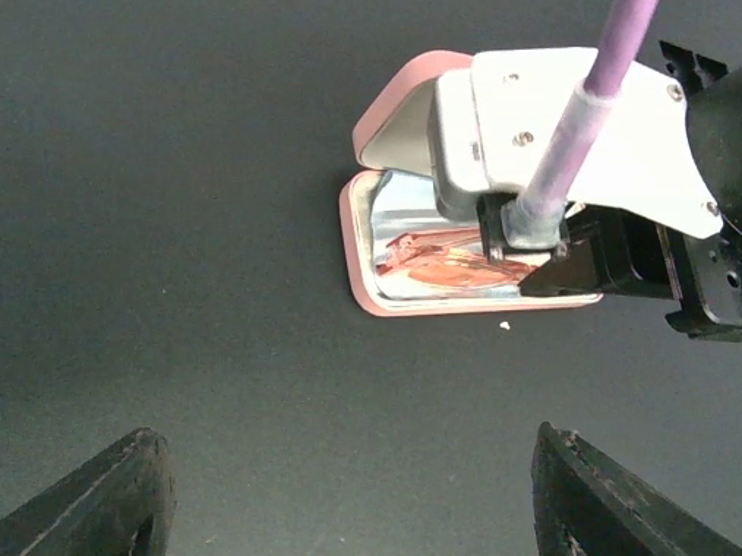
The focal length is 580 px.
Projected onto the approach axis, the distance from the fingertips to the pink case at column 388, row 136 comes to 7 in.
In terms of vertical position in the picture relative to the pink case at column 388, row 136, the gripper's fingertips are further down.
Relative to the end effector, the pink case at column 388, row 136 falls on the right.
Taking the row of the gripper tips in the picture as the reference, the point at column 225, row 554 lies below it.
